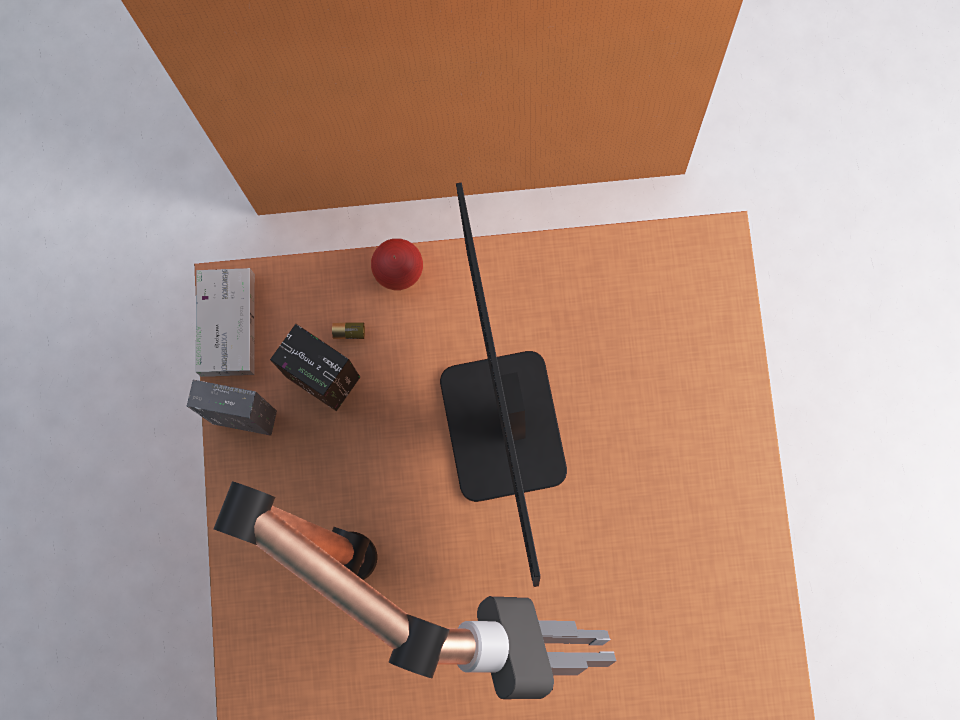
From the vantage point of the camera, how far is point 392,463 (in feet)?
7.211

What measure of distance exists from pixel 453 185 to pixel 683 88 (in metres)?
0.604

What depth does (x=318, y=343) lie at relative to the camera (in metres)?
2.090

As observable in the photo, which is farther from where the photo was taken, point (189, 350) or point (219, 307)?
point (189, 350)

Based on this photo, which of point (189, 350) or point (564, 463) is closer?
point (564, 463)

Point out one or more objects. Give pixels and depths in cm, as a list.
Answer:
- box (315, 367): 208.3 cm

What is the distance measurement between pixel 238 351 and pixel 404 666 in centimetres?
69.2

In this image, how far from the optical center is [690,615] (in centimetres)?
213.6

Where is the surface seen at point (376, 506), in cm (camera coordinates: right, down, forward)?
(-16.2, 22.9, 218.5)

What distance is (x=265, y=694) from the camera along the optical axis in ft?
7.002

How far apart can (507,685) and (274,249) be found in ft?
4.801

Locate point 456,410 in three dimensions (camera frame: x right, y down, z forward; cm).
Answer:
(-3.7, 8.0, 220.1)

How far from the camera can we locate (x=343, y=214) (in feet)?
9.858

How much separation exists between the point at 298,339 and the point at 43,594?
111.8 centimetres

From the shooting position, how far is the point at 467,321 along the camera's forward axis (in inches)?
88.16

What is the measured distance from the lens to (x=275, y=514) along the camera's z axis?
174.0 cm

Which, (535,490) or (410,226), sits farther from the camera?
(410,226)

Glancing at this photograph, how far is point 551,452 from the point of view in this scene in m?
2.183
